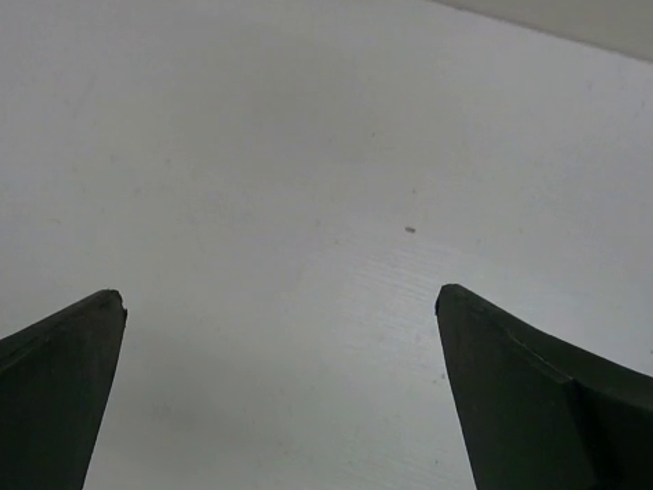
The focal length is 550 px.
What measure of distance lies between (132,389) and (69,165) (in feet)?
0.611

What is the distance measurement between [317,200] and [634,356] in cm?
26.0

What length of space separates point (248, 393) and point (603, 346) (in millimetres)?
263

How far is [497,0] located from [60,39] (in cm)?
36.2

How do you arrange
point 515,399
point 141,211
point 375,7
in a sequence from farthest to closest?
point 375,7
point 141,211
point 515,399

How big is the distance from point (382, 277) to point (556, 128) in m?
0.187

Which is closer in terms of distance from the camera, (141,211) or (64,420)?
(64,420)

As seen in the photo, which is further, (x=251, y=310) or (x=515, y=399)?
(x=251, y=310)

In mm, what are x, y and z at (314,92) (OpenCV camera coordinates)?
(-10, -126, 446)

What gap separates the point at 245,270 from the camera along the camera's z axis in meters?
0.418

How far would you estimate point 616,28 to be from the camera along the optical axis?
1.338ft

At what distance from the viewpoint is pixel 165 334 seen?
1.339ft

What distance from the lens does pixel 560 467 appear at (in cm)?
8.3

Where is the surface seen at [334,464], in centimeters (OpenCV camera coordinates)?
(0.5, 15.6, 39.3)

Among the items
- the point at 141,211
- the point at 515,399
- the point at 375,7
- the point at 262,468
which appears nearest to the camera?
the point at 515,399

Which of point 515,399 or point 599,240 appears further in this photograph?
point 599,240

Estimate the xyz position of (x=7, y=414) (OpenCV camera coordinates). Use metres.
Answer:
(-0.053, 0.028, 0.089)

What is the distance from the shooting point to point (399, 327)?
16.22 inches

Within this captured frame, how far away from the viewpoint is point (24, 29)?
1.489ft

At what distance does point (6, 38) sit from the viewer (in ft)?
1.484

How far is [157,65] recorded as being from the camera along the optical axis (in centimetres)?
44.9

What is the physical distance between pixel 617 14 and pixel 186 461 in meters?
0.445

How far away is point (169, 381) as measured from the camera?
401 millimetres
